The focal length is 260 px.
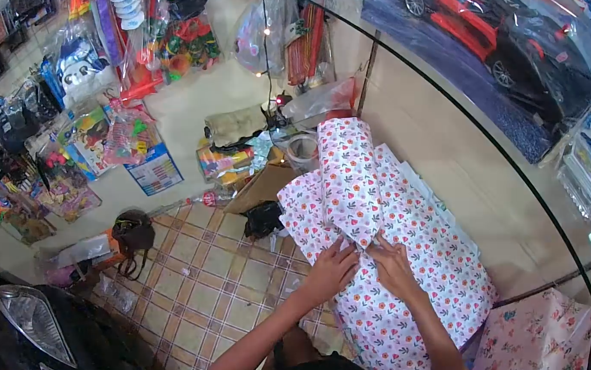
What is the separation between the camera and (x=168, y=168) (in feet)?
4.476

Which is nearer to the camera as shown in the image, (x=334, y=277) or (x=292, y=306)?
(x=292, y=306)

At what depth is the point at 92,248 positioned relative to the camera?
4.144ft

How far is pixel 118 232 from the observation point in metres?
1.388

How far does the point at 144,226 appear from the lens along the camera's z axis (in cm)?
147.9

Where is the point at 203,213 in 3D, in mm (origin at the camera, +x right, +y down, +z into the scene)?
(-596, 183, 1637)

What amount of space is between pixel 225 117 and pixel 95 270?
1.298 m

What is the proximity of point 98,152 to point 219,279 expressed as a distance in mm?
952

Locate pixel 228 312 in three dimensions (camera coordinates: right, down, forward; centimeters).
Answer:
(-38.3, 70.9, 132.8)

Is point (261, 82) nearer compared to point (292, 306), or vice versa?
point (292, 306)

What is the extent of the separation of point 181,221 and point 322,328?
3.552ft

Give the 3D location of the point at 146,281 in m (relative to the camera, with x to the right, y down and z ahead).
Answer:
(-0.943, 0.589, 1.388)

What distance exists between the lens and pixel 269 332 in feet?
1.301

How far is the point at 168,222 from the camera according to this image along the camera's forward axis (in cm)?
155.7

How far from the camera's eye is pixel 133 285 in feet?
4.401

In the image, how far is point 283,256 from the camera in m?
1.518

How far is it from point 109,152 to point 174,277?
0.834 meters

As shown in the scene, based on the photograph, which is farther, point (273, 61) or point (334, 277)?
point (273, 61)

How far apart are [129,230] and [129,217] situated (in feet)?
0.278

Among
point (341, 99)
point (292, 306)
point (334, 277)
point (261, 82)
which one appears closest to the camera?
point (292, 306)

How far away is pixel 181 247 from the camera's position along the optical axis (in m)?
1.514

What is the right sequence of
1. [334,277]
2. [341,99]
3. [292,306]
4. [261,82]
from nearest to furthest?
[292,306] < [334,277] < [341,99] < [261,82]

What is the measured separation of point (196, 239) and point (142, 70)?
1.083 meters
